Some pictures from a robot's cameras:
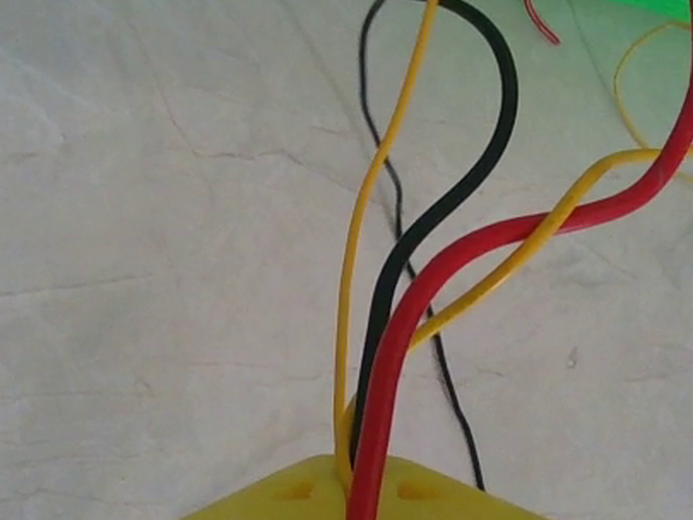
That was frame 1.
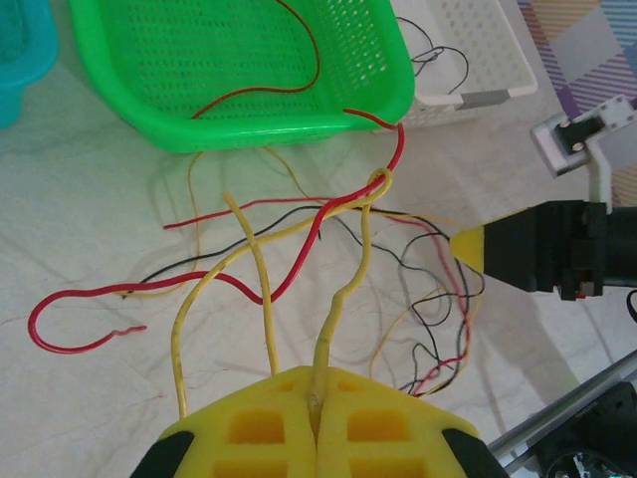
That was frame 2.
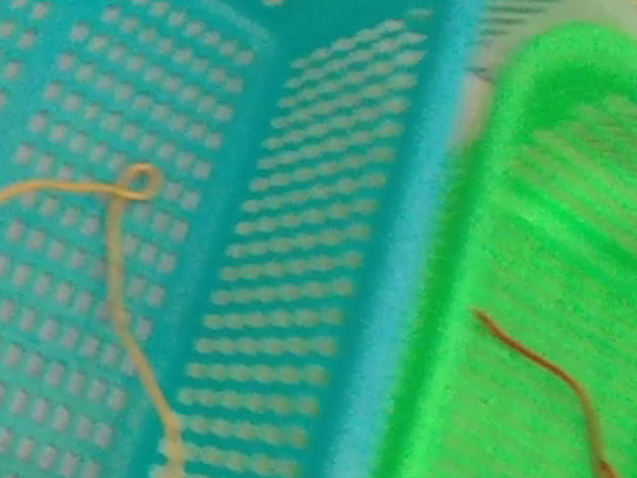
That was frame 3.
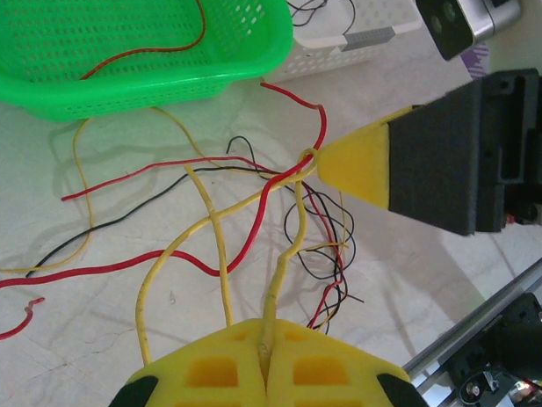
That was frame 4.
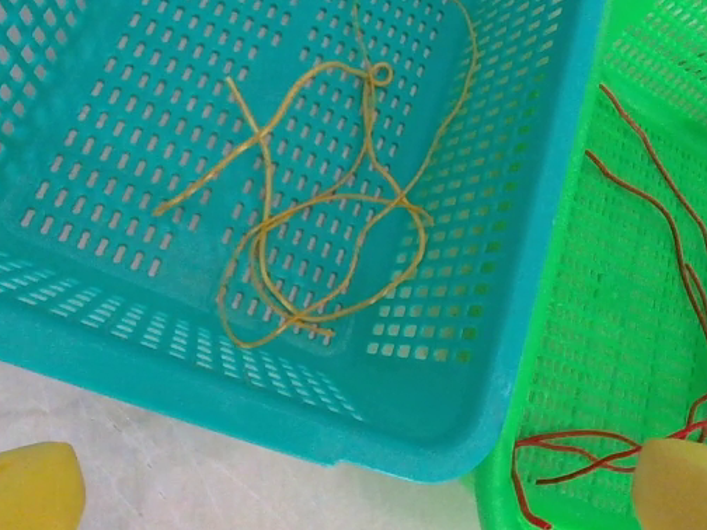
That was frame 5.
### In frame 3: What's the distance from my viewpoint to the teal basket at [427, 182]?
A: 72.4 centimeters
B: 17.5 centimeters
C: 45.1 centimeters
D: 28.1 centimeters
D

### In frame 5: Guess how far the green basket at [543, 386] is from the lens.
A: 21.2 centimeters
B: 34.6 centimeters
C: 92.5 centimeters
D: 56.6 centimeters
B

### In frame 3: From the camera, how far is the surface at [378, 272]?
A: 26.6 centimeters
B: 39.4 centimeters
A

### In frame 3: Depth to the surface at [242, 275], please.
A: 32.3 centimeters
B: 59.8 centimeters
A

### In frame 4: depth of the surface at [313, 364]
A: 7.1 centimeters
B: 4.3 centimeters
A

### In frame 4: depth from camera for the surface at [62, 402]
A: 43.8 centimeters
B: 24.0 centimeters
B

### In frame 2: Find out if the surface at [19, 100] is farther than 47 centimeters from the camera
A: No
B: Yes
A

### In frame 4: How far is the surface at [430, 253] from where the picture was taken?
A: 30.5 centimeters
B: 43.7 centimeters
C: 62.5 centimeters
B

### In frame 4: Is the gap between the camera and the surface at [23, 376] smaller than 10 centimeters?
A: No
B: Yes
A

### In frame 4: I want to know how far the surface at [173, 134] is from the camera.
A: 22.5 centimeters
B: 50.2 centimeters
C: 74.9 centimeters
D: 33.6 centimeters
D

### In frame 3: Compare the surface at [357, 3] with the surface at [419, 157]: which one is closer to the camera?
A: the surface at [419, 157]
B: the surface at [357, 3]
A

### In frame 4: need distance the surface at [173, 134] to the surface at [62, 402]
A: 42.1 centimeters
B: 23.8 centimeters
B

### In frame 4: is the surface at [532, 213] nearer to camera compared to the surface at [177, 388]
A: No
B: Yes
A

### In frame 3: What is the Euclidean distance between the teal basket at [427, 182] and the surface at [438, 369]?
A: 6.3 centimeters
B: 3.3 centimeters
A

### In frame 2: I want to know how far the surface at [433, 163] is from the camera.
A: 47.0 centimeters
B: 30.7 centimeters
A

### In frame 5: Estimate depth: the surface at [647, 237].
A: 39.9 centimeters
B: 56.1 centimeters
A

